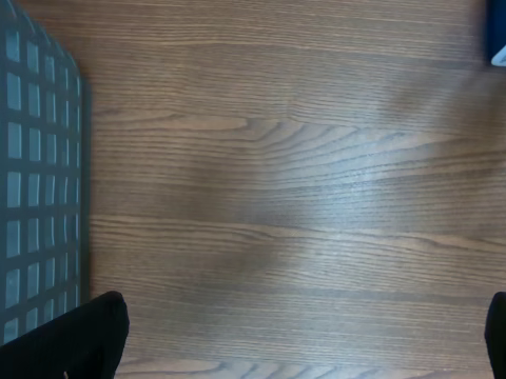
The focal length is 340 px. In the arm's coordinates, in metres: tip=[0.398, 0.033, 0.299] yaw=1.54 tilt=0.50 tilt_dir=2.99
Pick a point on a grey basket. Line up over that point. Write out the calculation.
Grey basket: pixel (26, 114)
Spot straight below the gripper: (282, 229)
Offset right in the picture ≈ -0.203 m
Offset up in the picture ≈ 0.098 m
Picture right, in the arm's axes = (cos(yaw), sin(yaw)) = (cos(1.54), sin(1.54)) = (0.031, 1.000)
Picture up, in the arm's axes = (-sin(yaw), cos(yaw)) = (-1.000, 0.031)
Move = offset right · picture right + offset up · picture up = -0.203 · (0.031, 1.000) + 0.098 · (-1.000, 0.031) = (-0.104, -0.200) m
New position = tip + move = (0.398, 0.033) + (-0.104, -0.200) = (0.294, -0.167) m
Length of the move = √((-0.104)² + (-0.200)²) = 0.225 m
Lined up before the move (within 0.02 m)? 0.225 ≥ 0.02, so no
